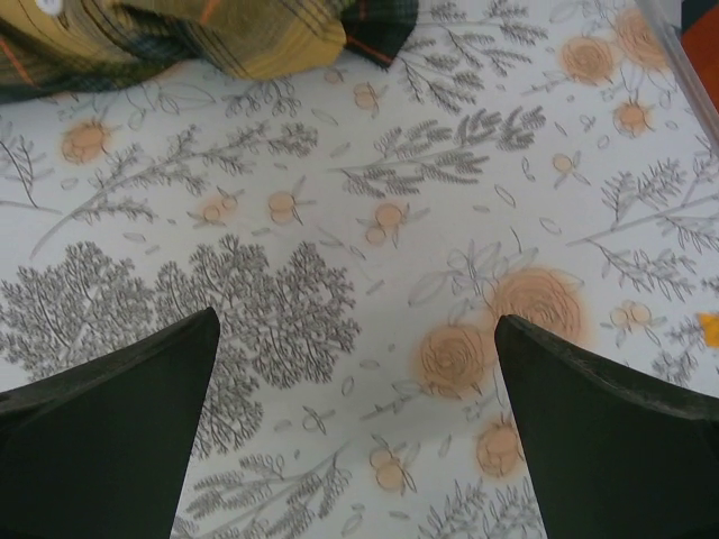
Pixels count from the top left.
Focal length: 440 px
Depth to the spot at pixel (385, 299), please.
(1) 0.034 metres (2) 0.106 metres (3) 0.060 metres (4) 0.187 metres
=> (4) 0.187 metres
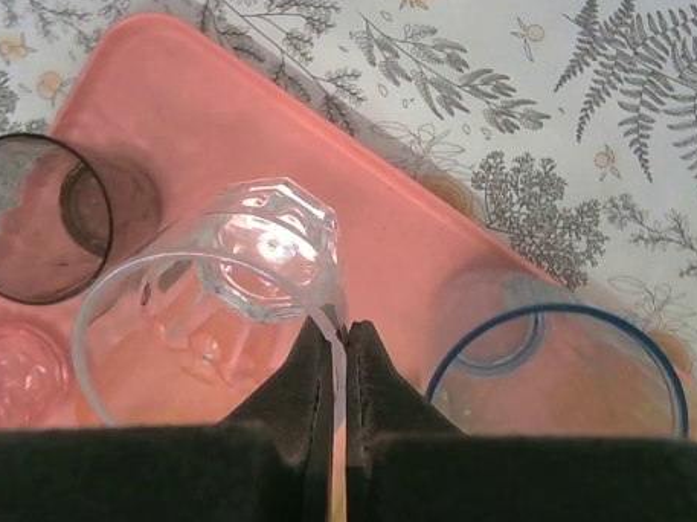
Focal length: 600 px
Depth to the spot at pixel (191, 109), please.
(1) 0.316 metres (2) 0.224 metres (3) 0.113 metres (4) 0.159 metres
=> (1) 0.316 metres
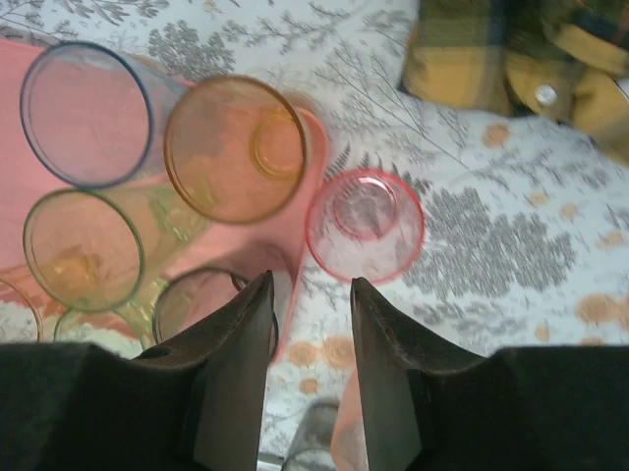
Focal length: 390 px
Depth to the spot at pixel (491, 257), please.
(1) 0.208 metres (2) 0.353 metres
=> (2) 0.353 metres
